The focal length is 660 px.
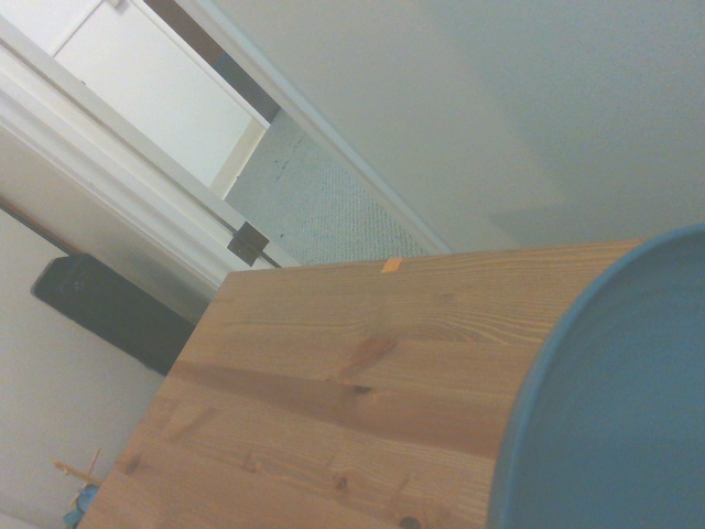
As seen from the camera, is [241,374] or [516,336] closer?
[516,336]

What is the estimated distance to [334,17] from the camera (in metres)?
0.828

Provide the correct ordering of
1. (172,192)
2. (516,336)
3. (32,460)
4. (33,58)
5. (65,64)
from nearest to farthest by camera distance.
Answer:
(516,336), (33,58), (172,192), (32,460), (65,64)

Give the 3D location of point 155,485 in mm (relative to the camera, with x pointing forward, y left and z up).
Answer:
(680, 196, -215)

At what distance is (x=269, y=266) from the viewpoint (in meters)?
2.139

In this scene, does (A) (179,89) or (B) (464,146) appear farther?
(A) (179,89)

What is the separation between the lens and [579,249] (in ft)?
1.555

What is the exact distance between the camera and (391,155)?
40.59 inches

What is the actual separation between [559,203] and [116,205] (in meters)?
1.324

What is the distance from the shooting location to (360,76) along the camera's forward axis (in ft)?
2.962

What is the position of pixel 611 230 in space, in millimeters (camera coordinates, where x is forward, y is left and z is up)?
(951, -371, 60)

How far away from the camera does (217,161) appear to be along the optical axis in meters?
3.464

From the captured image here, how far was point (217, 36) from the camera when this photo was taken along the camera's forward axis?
3.118 feet

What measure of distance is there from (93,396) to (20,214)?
2.194 feet

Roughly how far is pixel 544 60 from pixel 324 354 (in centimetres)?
41.1

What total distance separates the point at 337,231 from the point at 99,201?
830 mm

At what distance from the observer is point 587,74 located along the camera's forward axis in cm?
73.2

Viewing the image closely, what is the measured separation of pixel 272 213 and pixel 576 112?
2178 mm

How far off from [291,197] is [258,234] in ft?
2.487

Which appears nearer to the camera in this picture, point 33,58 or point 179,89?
point 33,58

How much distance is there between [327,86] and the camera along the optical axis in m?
0.951

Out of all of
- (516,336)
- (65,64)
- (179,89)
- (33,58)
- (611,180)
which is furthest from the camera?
(179,89)

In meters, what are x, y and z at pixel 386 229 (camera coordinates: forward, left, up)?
(2.170, -0.119, 0.141)
